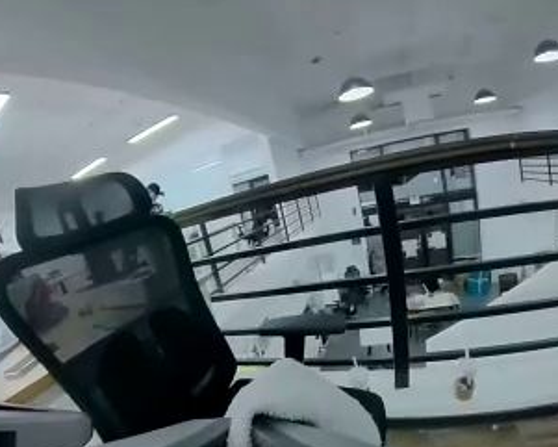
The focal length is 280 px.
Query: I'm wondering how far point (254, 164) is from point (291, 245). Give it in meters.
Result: Approximately 4.665 meters.
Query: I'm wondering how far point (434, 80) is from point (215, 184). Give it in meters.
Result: Approximately 4.701 meters.
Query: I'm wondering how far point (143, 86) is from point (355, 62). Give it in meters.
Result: Approximately 3.639 meters.
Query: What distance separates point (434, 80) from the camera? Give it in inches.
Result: 197.9 inches from the camera.
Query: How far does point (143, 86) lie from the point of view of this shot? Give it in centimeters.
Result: Approximately 222.8 centimeters.
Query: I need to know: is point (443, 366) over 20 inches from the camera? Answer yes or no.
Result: yes
